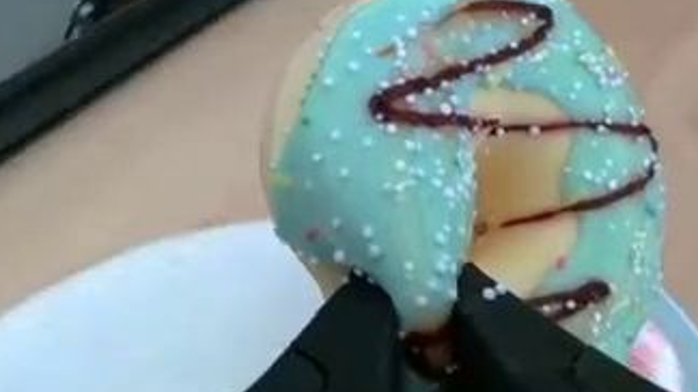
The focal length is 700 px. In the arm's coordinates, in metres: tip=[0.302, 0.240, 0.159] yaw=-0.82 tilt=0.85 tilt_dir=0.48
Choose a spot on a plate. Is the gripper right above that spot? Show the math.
Plate: at (128, 352)
Spot straight below the gripper: (406, 279)
Error right in the picture ~ -0.041 m
Error up in the picture ~ 0.016 m, ignoring height (the point only appears below the landing spot because of the viewpoint)
Picture right, in the arm's axes = (cos(yaw), sin(yaw)) = (cos(-0.82), sin(-0.82)) = (0.682, -0.731)
Picture up, in the arm's axes = (-sin(yaw), cos(yaw)) = (0.731, 0.682)
Move = error right * picture right + error up * picture up = -0.041 * (0.682, -0.731) + 0.016 * (0.731, 0.682) = (-0.016, 0.041) m
New position = tip + move = (0.302, 0.240) + (-0.016, 0.041) = (0.286, 0.281) m
Length of the move = sqrt((-0.016)**2 + 0.041**2) = 0.044 m
Lined up (within 0.02 m)? 0.044 >= 0.02, so no
